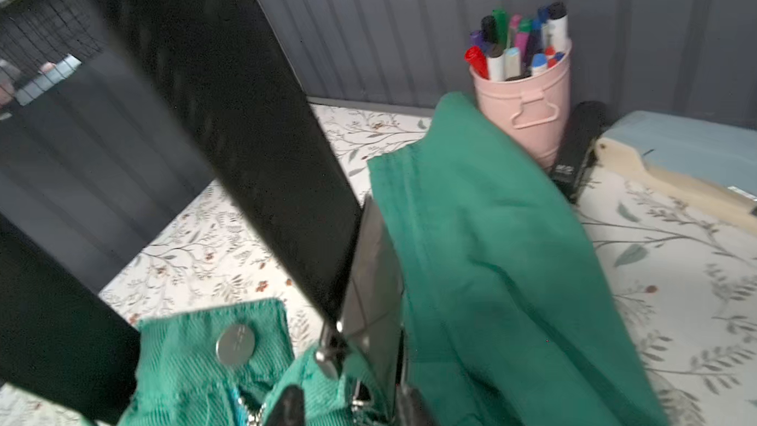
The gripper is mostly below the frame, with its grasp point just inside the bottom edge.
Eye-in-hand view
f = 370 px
Forward distance along the gripper's pointing direction, fingertips to the blue stapler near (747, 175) in centimeters? Roughly is fine. Spell it out.
Answer:
nineteen centimetres
In this wrist-cam shot, is the blue stapler right of the fingers? (Y/N)
Answer:
Y
